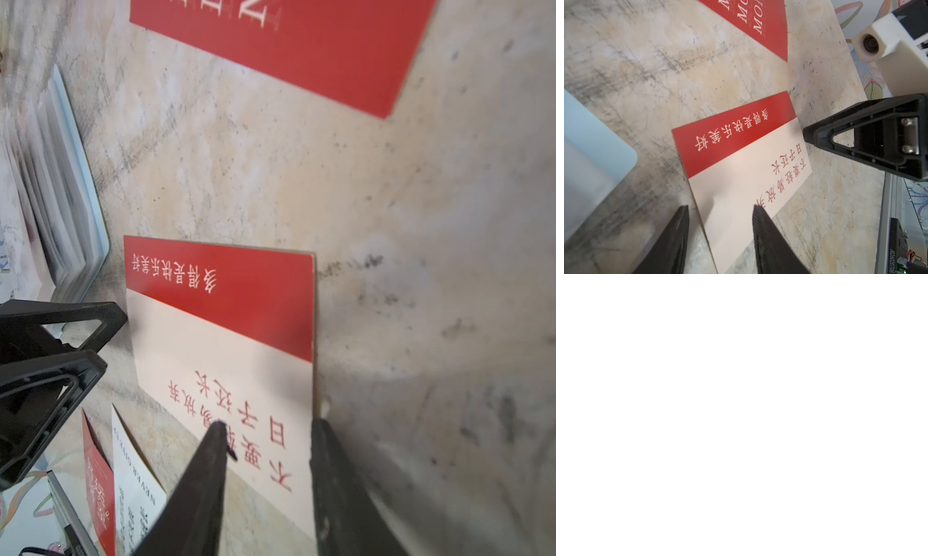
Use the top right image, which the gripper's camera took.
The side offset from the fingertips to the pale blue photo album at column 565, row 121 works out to 3 inches to the left.
